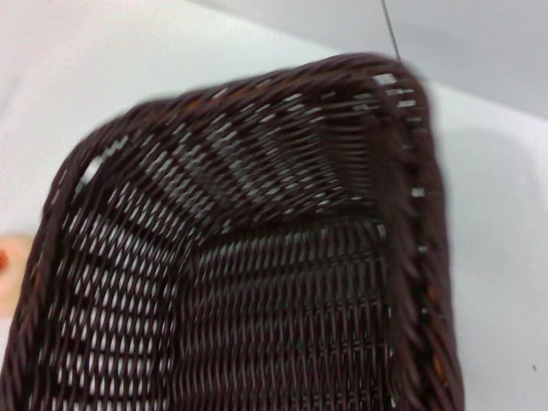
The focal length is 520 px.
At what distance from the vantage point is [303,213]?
13.95 inches

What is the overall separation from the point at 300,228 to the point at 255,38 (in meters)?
0.163

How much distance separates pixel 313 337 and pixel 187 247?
11.4cm

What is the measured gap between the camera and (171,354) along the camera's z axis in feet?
1.115

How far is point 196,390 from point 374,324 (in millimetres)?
117

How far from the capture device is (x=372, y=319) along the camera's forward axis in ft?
1.017

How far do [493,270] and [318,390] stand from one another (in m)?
0.121

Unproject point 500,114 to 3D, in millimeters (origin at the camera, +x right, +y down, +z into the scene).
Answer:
(135, -56, 319)

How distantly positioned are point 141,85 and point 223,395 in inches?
10.55

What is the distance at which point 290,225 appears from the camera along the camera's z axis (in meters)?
0.356

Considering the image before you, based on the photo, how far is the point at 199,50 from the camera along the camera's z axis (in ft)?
1.434

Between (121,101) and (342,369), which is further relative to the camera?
(121,101)

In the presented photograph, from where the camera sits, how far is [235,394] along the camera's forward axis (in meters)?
0.311

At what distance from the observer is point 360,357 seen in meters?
0.302

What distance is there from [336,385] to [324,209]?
114 mm

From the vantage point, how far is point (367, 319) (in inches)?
12.23

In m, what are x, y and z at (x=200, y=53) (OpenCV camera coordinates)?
(-0.066, -0.128, 0.435)

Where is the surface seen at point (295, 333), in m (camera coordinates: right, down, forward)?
(0.010, 0.078, 0.319)

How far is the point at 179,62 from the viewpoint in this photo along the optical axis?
441mm
